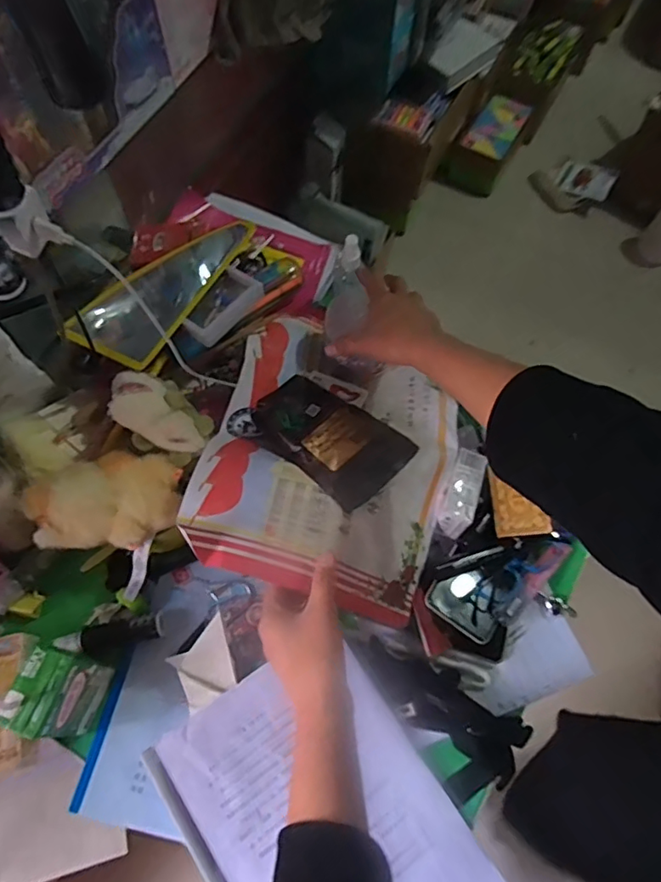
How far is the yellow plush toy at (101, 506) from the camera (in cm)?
53.6
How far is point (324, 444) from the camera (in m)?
0.531
